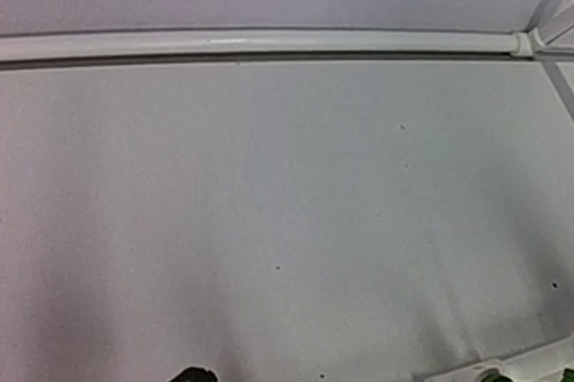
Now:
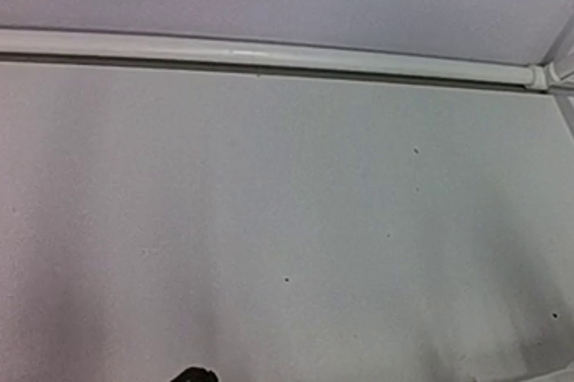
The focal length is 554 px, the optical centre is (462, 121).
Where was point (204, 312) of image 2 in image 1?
[197, 307]
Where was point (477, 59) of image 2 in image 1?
[459, 29]
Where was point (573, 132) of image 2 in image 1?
[562, 97]
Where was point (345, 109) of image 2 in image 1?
[328, 90]
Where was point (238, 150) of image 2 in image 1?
[221, 139]
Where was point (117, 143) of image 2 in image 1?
[100, 143]
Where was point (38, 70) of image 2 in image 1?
[16, 77]
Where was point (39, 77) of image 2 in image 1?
[18, 84]
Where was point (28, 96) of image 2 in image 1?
[8, 104]
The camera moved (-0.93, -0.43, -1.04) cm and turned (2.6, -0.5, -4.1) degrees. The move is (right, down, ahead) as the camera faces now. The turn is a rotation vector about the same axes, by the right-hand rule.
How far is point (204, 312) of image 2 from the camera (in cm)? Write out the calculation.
In image 1: (197, 307)
Lens distortion: too large to triangulate
Depth by eye ~ 38.7 cm
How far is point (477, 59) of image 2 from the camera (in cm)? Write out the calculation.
In image 1: (459, 29)
Lens distortion: small
Without the rotation = (459, 29) rotated by (-2.6, 0.5, 4.1) degrees = (469, 55)
Disparity in x = 469 - 477 = -8 px, too small to triangulate
Depth by eye ~ 73.6 cm
